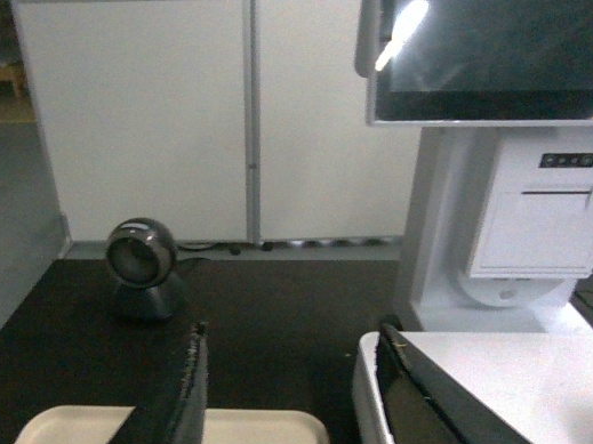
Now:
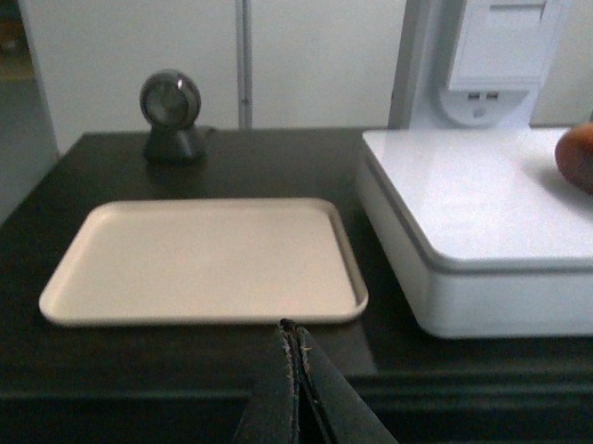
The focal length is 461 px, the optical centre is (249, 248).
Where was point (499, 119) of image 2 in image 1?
[533, 299]
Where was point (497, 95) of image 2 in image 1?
[530, 279]
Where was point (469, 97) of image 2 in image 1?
[494, 279]
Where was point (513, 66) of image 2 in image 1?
[551, 255]
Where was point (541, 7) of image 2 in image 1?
[586, 194]
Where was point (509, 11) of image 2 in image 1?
[546, 199]
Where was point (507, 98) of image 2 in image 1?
[544, 281]
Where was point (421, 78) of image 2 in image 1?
[435, 251]
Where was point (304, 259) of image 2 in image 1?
out of view
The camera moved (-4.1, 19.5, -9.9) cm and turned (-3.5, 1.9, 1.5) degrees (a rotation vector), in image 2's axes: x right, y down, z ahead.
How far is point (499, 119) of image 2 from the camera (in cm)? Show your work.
Match in image 1: (533, 299)
Lens distortion: small
Corrected for the turn = (533, 299) rotated by (3.5, -1.9, -1.5) degrees = (512, 263)
Shift in y = 263 - 119 = 144 px
Pixels from centre = 263 - 248 = 15 px
Depth = (focal length · move down - pixels from centre · move ahead) / shift = (461 · 19.5 - 15 · (-9.9)) / 144 = (8989.5 - (-148.5)) / 144 = 9138 / 144 = 63.5 cm
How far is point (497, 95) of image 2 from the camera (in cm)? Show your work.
Match in image 1: (530, 279)
Lens distortion: small
Corrected for the turn = (530, 279) rotated by (3.5, -1.9, -1.5) degrees = (509, 243)
Shift in y = 243 - 95 = 148 px
Pixels from centre = 243 - 248 = -5 px
Depth = (focal length · move down - pixels from centre · move ahead) / shift = (461 · 19.5 - (-5) · (-9.9)) / 148 = (8989.5 - 49.5) / 148 = 8940 / 148 = 60.4 cm
